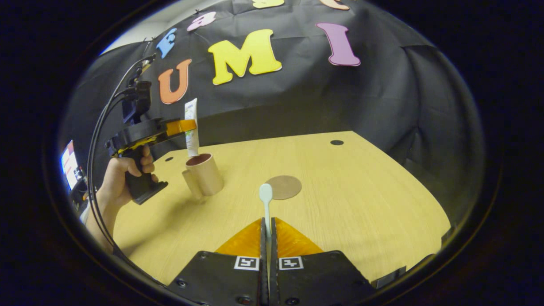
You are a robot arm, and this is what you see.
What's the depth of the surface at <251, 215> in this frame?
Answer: 9.7 inches
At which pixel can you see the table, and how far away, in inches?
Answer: <363, 196>, 9.3 inches
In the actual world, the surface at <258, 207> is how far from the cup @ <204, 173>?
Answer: 5.8 inches
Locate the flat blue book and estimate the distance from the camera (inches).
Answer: flat blue book not visible
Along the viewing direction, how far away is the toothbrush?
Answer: 5.5 inches
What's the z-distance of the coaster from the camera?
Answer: 12.5 inches
